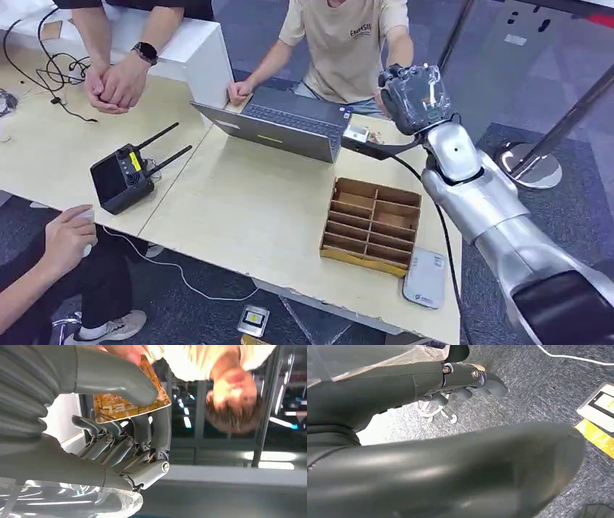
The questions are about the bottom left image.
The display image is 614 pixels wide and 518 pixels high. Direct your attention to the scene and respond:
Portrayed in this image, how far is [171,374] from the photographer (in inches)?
119.35

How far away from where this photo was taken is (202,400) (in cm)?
302.3
